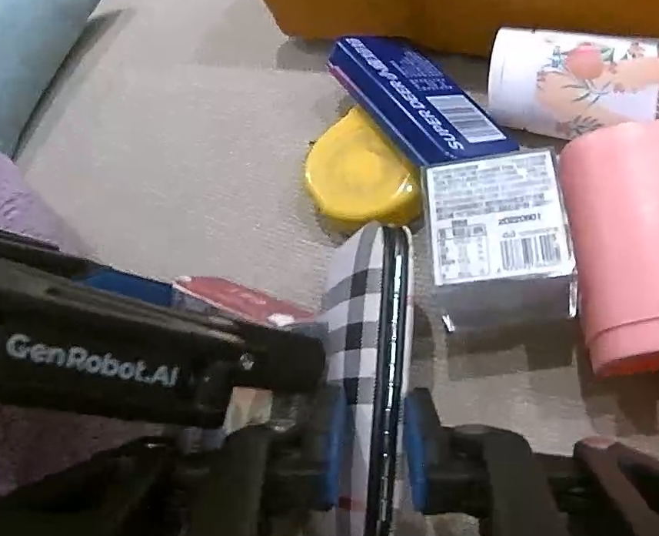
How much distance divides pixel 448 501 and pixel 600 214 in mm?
88

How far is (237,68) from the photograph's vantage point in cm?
26.4

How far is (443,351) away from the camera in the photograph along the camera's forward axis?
177mm

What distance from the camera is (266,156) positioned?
0.749ft

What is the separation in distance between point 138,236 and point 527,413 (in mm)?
167

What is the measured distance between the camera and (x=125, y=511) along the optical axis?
0.224 feet

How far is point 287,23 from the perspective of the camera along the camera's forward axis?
239 mm

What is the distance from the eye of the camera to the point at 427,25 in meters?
0.21

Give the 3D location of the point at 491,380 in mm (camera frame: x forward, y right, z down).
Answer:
(169, 49, 35)

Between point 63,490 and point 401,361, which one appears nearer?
point 63,490

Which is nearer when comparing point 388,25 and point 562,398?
point 562,398

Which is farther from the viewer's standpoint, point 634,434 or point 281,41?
point 281,41

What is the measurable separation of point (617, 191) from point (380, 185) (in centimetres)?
7.8

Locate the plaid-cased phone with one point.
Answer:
(369, 332)

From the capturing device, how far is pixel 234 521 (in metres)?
0.07

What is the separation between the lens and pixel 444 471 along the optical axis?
8.9 centimetres

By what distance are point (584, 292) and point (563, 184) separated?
0.03 meters

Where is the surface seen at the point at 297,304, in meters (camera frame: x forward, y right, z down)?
(0.195, -0.011, 0.012)
